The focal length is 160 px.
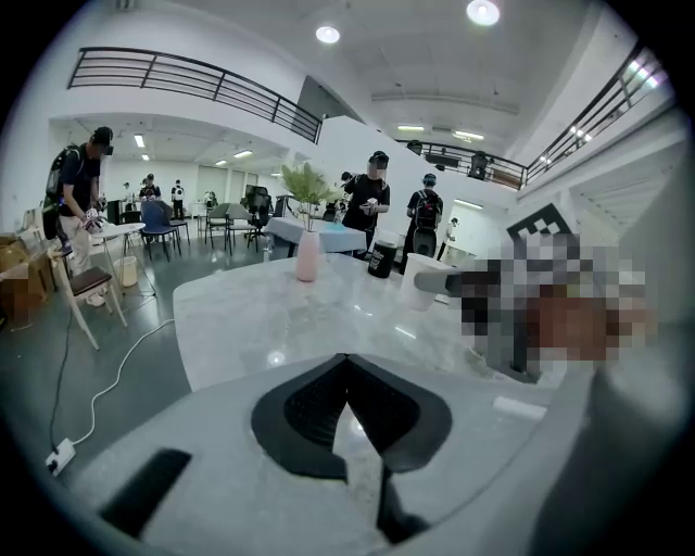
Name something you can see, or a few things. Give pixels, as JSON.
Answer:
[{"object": "held cup", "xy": [416, 297]}]

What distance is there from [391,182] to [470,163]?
2.82 meters

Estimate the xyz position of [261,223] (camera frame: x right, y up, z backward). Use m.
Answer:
(-1.748, 1.030, -3.018)

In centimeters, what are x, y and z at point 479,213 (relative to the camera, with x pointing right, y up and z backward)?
(390.1, 180.5, -395.0)

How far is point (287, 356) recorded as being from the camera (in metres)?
0.20

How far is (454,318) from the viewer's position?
1.301 feet

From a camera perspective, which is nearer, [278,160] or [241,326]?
[241,326]

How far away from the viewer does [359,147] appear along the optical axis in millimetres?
3374

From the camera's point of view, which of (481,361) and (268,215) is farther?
(268,215)

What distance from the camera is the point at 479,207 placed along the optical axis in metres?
3.92

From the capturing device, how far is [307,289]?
15.26 inches

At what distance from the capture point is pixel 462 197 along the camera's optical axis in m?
3.81

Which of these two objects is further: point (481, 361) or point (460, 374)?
point (481, 361)

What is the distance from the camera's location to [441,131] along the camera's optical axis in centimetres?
379.0

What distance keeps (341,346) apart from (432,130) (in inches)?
256.00

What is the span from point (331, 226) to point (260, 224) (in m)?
2.23

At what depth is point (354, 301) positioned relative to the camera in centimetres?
38.3

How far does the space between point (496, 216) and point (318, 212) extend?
16.782 feet
